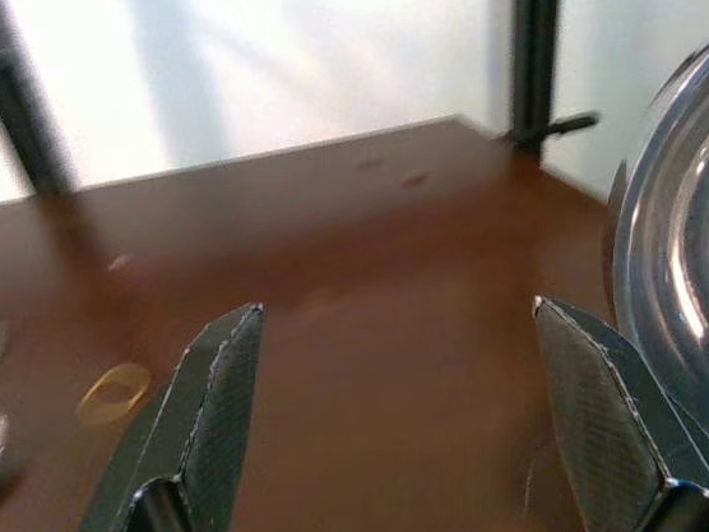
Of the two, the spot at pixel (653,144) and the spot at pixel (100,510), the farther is the spot at pixel (653,144).
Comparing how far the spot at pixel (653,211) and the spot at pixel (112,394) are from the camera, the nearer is the spot at pixel (653,211).
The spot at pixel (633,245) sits 186 mm from the camera.
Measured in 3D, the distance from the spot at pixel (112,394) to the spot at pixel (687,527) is 301 mm.
